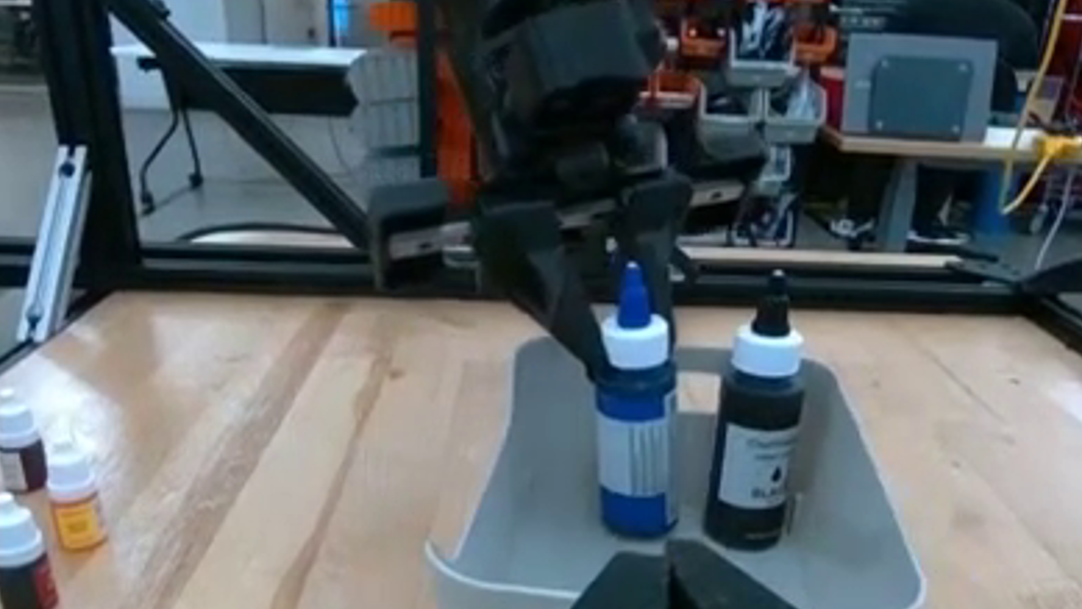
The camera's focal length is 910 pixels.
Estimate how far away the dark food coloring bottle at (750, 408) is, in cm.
37.1
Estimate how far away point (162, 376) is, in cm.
54.5
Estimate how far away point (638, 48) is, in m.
0.360
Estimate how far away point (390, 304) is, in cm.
68.4
